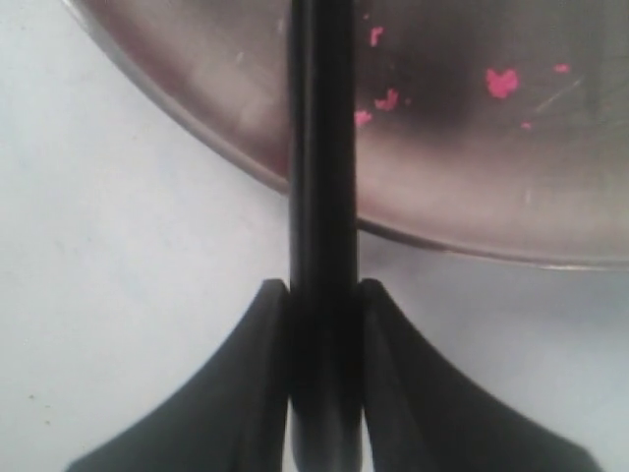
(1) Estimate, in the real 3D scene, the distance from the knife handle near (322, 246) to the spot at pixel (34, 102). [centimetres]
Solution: 10.3 centimetres
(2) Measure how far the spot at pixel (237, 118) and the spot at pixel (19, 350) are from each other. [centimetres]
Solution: 12.7 centimetres
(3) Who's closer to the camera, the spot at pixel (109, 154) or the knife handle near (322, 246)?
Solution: The knife handle near (322, 246)
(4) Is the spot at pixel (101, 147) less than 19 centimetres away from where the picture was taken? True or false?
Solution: True
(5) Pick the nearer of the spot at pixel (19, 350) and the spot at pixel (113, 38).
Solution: The spot at pixel (113, 38)
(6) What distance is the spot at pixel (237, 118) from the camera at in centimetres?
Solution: 12.8 centimetres
